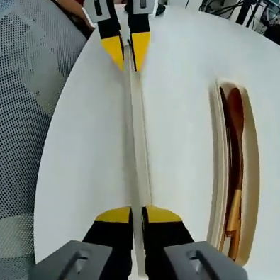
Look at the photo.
Where along the depth axis is the lid at pixel <137, 130>, counting from the camera? From the look of it, the lid at pixel <137, 130> is 6.2 inches from the camera.
how far away is pixel <124, 134> from the lid at pixel <137, 130> The distance from the lid at pixel <137, 130> to pixel <124, 134> is 0.7 inches.
From this vantage point, how far off is pixel <146, 66>? From the lens, pixel <146, 66> is about 8.0 inches away.
Camera-to-pixel <122, 179> range? The distance from the camera to pixel <122, 179> is 6.0 inches.
